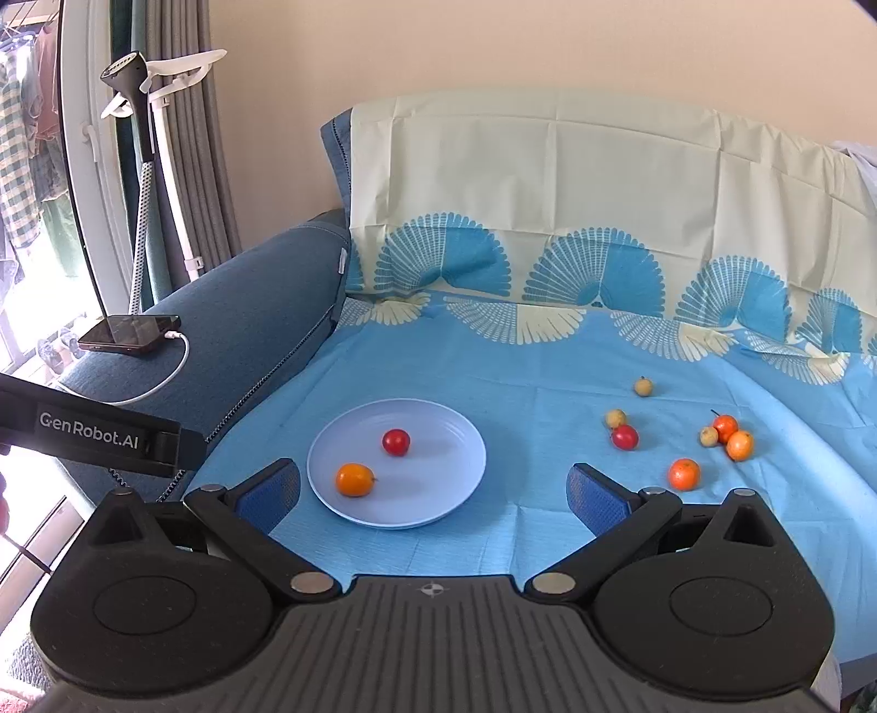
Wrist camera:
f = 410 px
Taking the garment steamer stand at column 146, row 165 as the fixed target, in which direction, right or left, must the pale blue plate at column 450, row 439 travel within the frame?
left
In the picture, would the red fruit at column 396, row 442 be moved right or left to get to the garment steamer stand at column 146, row 165?
left
To bring the dark phone to the pale blue plate at column 450, row 439, should the robot move it toward the left or the right side of the image?
right
To get the orange fruit at column 355, row 479 over to the garment steamer stand at column 146, row 165, would it have to go right or left in the image?
left
Up or down in the image: which way must the dark phone move to reach the pale blue plate at column 450, row 439?
down
To put the dark phone at the garment steamer stand at column 146, row 165, which way in the frame must it move? Answer with up or down.
up
compared to the dark phone, is the garment steamer stand at column 146, row 165 farther from or closer to the camera?
farther
